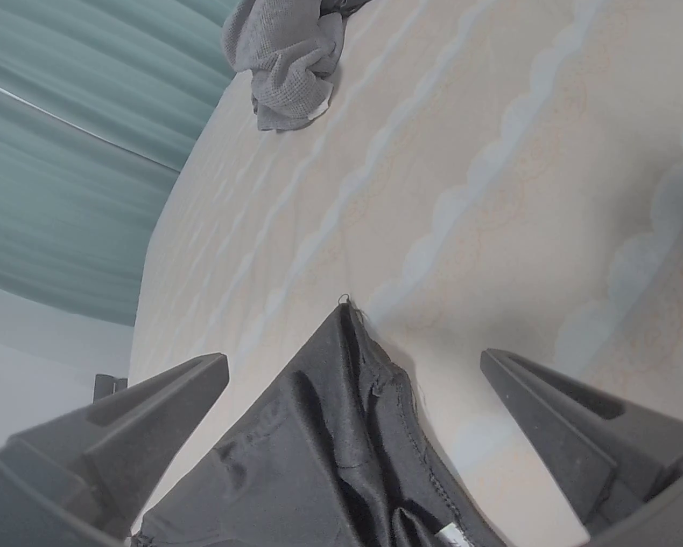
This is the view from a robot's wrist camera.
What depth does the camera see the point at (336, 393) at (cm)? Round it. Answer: 14 cm
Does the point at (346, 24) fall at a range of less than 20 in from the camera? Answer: Yes
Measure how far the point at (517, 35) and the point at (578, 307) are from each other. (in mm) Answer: 146 mm
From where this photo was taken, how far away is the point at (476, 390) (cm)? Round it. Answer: 10 cm
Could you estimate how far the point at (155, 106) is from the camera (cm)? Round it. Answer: 109 cm
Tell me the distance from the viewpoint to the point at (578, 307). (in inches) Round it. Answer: 3 in
